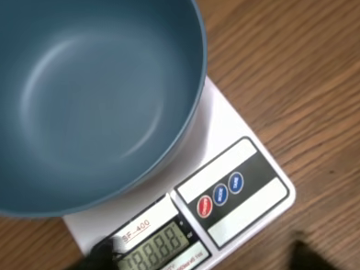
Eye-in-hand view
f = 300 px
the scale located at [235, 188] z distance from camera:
215 mm
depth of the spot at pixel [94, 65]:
235 mm
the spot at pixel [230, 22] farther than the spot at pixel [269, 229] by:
56 mm
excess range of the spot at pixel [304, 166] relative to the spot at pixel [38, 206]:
72 mm
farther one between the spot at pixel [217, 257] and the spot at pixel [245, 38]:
The spot at pixel [245, 38]
